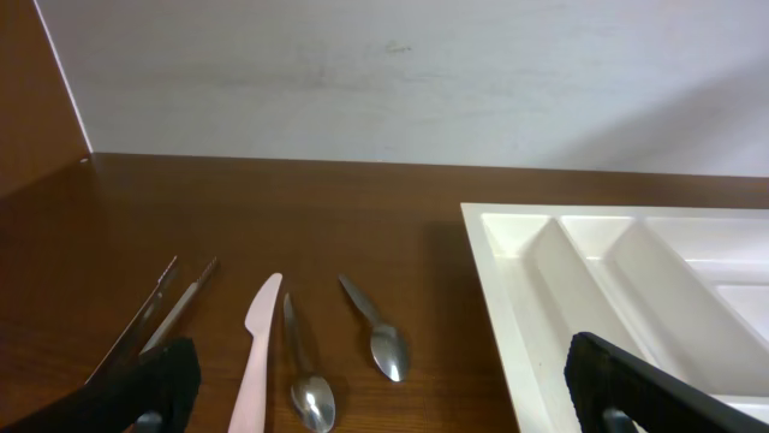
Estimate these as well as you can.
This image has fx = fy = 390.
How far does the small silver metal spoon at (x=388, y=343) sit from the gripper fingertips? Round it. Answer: Something like 20 cm.
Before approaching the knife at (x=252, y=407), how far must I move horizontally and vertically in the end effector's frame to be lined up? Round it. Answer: Move the gripper 9 cm left and 16 cm down.
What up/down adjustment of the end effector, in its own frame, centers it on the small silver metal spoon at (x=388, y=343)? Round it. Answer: Move the gripper 14 cm down.
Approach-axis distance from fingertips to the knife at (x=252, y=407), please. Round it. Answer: 11 cm more.
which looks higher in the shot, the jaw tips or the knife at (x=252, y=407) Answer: In the shot, the jaw tips appear higher than the knife at (x=252, y=407).
